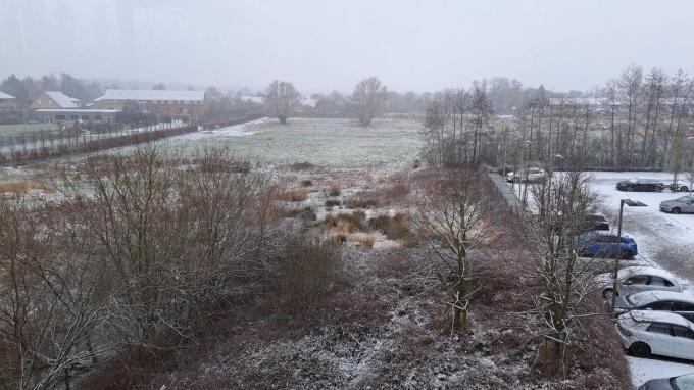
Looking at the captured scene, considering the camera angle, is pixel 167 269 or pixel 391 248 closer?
pixel 167 269

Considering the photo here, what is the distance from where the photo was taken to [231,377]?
407 inches

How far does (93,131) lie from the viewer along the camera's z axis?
185ft

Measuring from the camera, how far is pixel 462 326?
11664 millimetres

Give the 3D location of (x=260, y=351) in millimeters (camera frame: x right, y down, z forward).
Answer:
(-2095, 3806, 11305)

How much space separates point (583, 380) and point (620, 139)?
3236 centimetres

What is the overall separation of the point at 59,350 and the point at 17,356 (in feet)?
3.94

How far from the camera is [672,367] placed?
10539 mm

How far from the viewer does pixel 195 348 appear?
37.9 feet

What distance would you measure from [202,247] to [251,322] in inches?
98.0

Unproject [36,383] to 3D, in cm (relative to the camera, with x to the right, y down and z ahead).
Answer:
(-583, 353, 873)

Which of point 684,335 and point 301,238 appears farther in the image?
point 301,238

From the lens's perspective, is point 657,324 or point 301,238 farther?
point 301,238

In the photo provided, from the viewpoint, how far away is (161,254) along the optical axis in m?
11.2

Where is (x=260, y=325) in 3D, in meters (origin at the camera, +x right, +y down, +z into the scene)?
(-2.33, 3.52, 12.59)

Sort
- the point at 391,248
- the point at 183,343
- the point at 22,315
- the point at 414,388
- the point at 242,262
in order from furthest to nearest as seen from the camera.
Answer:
the point at 391,248 > the point at 242,262 > the point at 183,343 > the point at 414,388 > the point at 22,315

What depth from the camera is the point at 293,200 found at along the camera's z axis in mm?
26875

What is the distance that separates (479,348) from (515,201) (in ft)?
43.2

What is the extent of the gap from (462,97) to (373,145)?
13.2 m

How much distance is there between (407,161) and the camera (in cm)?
4391

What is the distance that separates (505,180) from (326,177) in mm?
13242

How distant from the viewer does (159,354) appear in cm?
1116

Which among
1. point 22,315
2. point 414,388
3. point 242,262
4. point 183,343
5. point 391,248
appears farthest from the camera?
point 391,248
